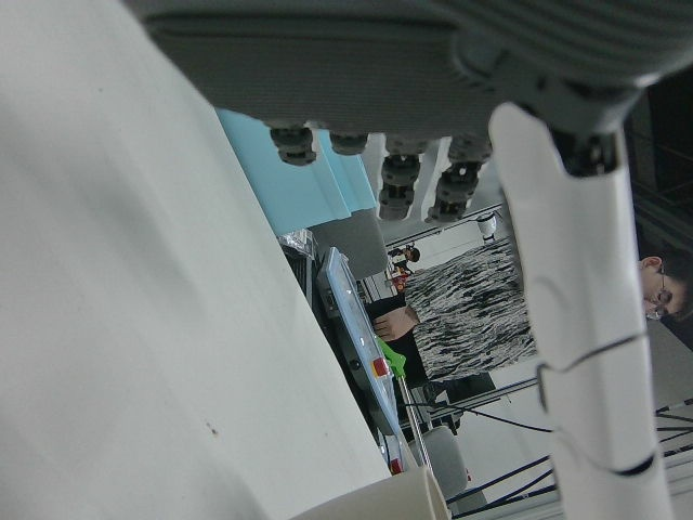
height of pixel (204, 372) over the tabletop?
0.0 cm
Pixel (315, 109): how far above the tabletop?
12.9 cm
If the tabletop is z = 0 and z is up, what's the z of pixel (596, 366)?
15.9 cm
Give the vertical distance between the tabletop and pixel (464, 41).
15.3 cm
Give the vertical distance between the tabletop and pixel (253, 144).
2.0 cm
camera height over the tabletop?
13.6 cm
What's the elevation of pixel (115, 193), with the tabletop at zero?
0.0 cm
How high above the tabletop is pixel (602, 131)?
16.7 cm
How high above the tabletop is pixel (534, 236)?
15.6 cm
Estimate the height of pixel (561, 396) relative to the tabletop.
15.3 cm
